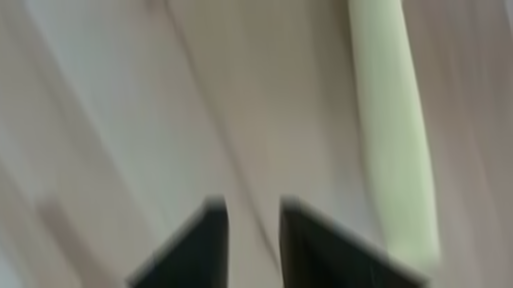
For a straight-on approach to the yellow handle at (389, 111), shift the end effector 1.7 inches to the right and 0.7 inches up.
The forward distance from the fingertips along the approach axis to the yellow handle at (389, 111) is 1.6 inches.
